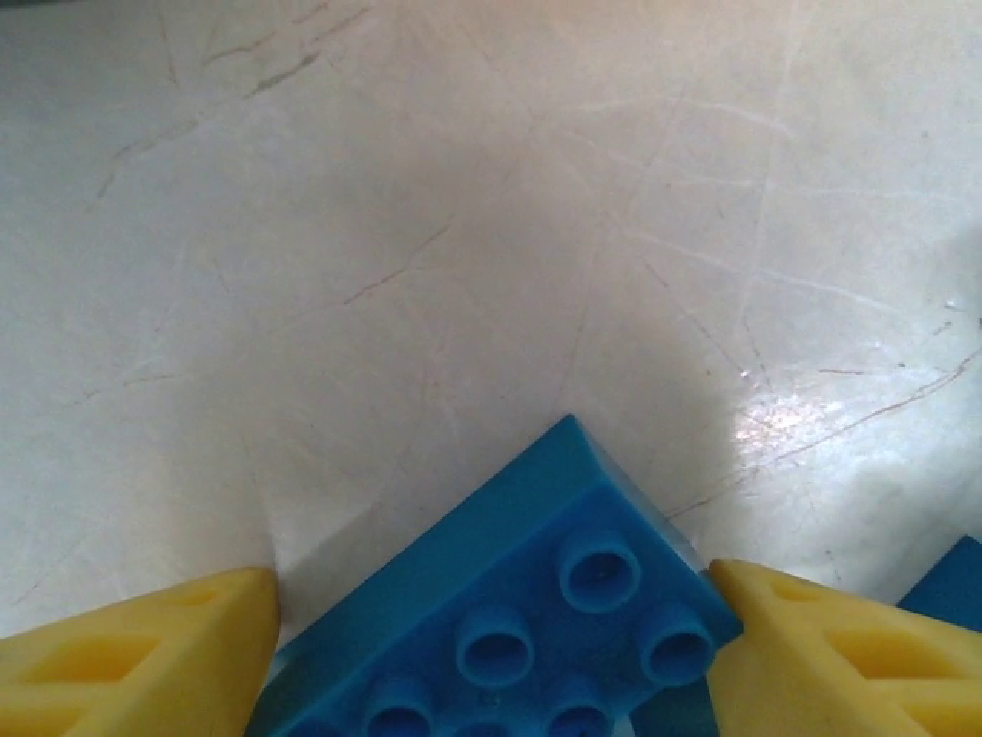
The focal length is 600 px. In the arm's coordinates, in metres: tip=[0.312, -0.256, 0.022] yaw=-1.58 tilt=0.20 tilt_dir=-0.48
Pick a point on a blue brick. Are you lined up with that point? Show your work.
Blue brick: at (522, 608)
Spot straight below the gripper: (487, 598)
Offset right in the picture ≈ 0.003 m
Offset up in the picture ≈ 0.009 m
Picture right, in the arm's axes = (cos(yaw), sin(yaw)) = (cos(-1.58), sin(-1.58)) = (-0.009, -1.000)
Picture up, in the arm's axes = (-sin(yaw), cos(yaw)) = (1.000, -0.009)
Move = offset right × picture right + offset up × picture up = 0.003 × (-0.009, -1.000) + 0.009 × (1.000, -0.009) = (0.009, -0.003) m
Goal = tip + move = (0.312, -0.256) + (0.009, -0.003) = (0.321, -0.259) m
Distance to move = √(0.009² + (-0.003)²) = 0.009 m
Lined up (within 0.02 m)? 0.009 < 0.02, so yes
